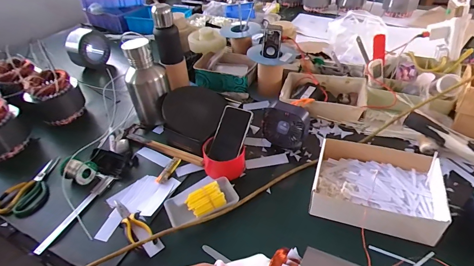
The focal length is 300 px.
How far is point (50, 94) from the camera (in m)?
0.884
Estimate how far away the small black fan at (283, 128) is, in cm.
79.9
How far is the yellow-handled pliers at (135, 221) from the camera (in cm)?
63.8
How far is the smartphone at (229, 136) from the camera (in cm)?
73.3
